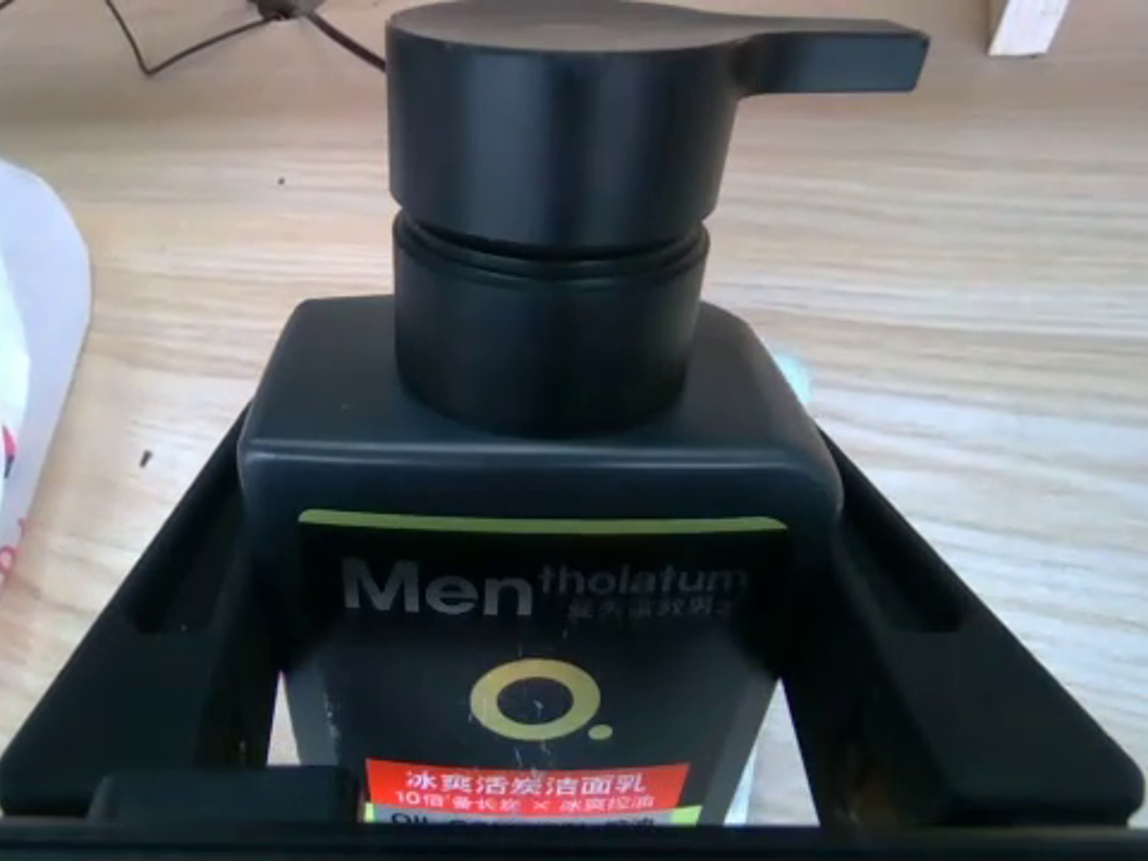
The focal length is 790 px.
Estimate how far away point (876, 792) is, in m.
0.076
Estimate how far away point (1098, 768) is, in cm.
6.6
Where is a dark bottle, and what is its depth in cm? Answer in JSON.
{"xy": [544, 498], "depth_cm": 8.3}
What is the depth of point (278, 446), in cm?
8.3
